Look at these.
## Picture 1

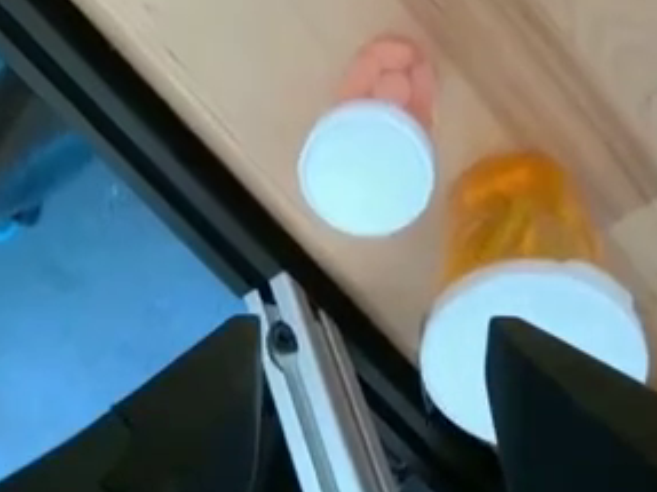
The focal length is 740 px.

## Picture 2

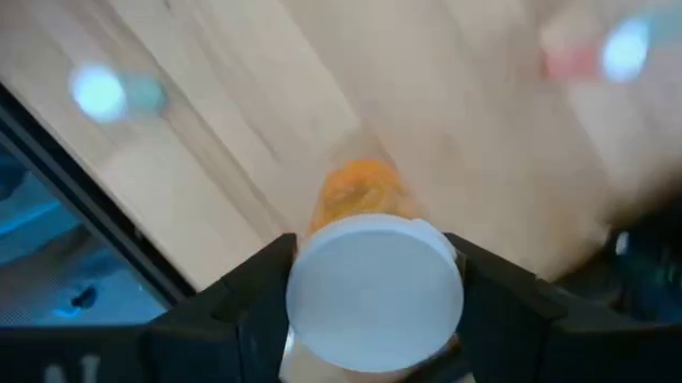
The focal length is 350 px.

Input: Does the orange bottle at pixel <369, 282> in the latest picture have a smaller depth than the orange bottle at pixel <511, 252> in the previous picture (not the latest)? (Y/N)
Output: Y
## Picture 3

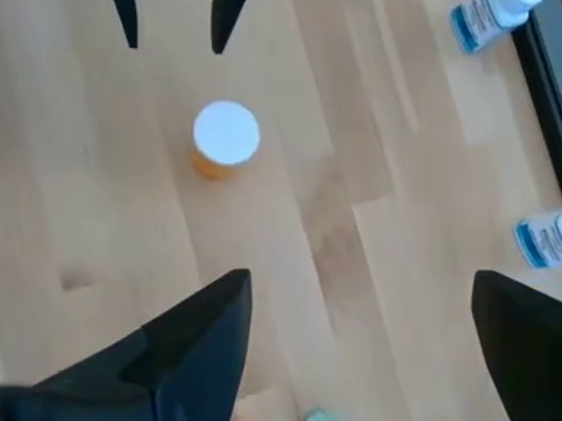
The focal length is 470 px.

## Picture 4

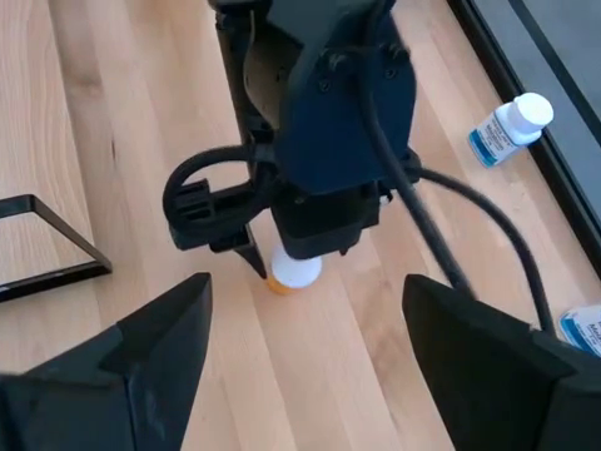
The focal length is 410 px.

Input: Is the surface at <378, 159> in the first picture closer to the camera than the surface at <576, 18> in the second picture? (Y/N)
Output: Y
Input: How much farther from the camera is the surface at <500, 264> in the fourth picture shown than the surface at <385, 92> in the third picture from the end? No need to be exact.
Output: 8 inches
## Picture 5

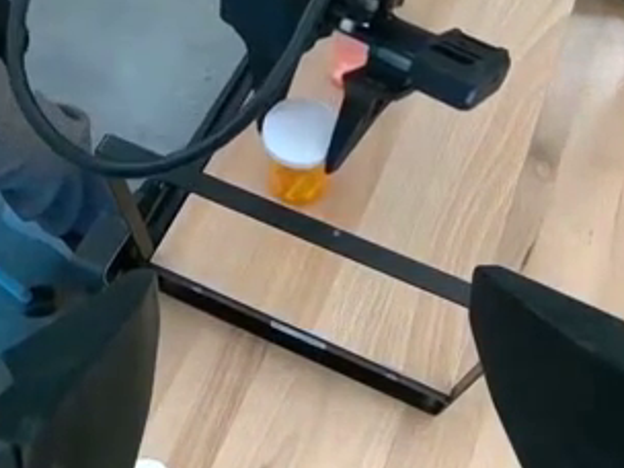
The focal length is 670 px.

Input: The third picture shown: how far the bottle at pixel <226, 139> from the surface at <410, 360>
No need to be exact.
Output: 10 inches
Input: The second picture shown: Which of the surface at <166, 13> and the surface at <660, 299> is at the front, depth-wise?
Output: the surface at <166, 13>
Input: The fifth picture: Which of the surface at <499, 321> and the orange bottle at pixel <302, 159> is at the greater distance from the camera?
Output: the orange bottle at pixel <302, 159>
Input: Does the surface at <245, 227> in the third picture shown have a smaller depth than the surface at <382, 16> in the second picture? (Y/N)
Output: N
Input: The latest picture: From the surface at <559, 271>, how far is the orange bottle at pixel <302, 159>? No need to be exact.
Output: 9 inches
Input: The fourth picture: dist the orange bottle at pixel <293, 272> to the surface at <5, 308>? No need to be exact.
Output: 10 inches
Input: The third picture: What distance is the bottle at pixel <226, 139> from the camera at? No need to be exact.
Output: 13 inches
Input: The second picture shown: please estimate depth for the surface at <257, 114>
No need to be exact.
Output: 10 inches
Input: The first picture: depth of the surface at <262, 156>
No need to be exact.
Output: 8 inches
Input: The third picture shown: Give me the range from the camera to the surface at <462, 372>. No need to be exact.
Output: 16 inches
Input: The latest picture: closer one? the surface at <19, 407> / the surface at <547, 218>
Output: the surface at <19, 407>
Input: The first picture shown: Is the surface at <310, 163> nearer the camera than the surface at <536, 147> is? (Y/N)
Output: Y
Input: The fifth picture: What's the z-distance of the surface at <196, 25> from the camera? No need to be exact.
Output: 67 inches
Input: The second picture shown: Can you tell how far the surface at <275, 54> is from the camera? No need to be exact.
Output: 10 inches
